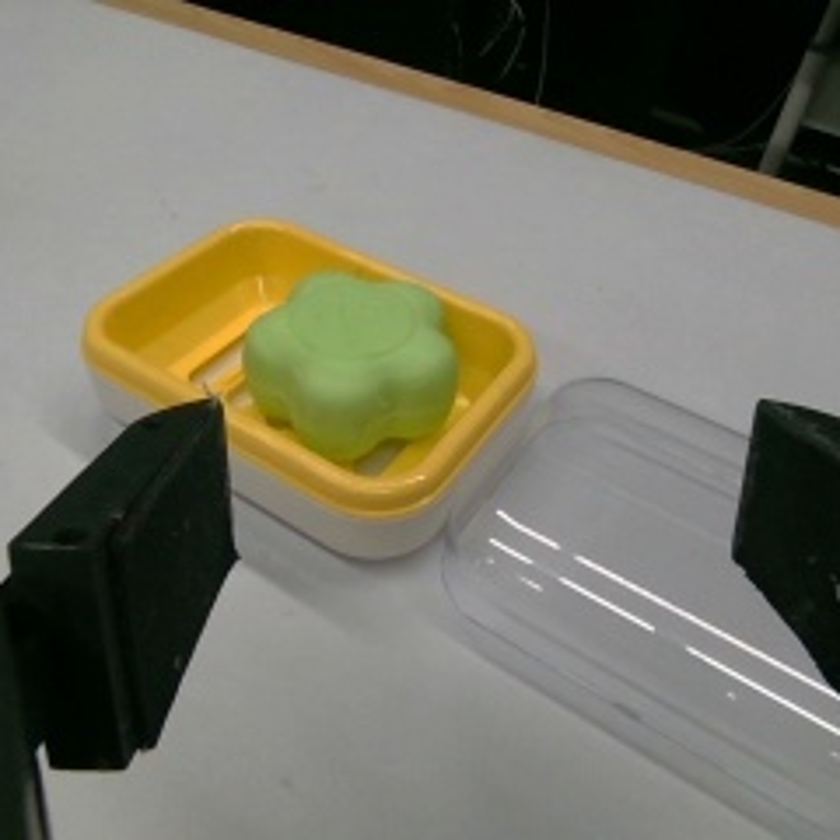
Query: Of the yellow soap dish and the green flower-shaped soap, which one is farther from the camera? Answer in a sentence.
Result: Between the green flower-shaped soap and the yellow soap dish, the object deeper in the scene is the yellow soap dish.
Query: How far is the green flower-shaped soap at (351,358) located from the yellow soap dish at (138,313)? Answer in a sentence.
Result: The yellow soap dish lies at a distance from the green flower-shaped soap of about 8.3 centimeters.
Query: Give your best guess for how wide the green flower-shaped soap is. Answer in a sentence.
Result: The true width of the green flower-shaped soap is 6.2 centimeters.
